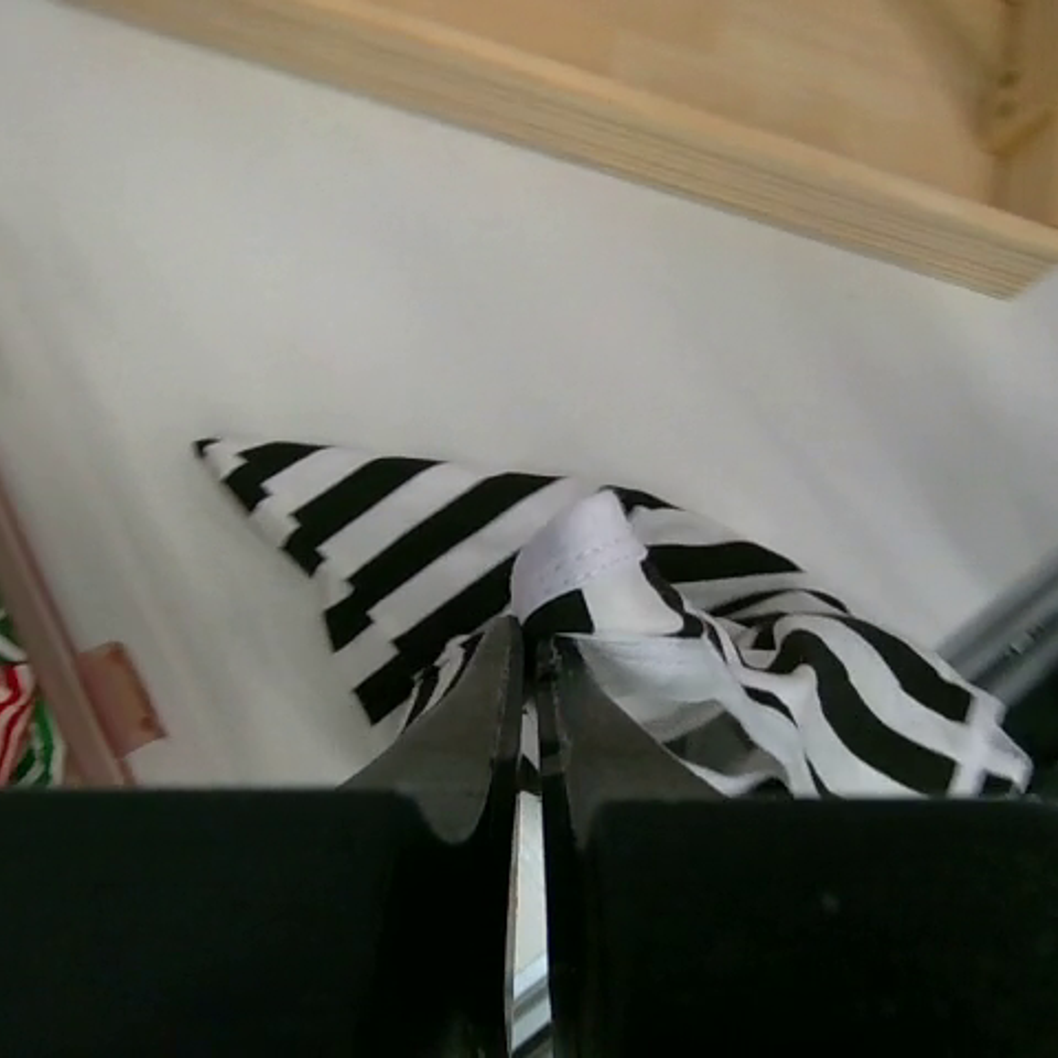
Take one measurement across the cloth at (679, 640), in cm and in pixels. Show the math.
Physical size ≈ 34.7 cm
Endpoints: (298, 564), (997, 704)
Size in the image = √((997 - 298)² + (704 - 564)²) = 713 px
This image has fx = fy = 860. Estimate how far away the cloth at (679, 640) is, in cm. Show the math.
Distance = focal length × physical size / size in the image = 860 × 34.7 / 713 = 41.9 cm
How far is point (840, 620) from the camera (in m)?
0.403
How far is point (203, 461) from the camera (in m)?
0.411
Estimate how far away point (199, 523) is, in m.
0.405
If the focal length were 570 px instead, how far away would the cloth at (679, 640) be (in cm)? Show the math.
Distance = focal length × physical size / size in the image = 570 × 34.7 / 713 = 27.7 cm
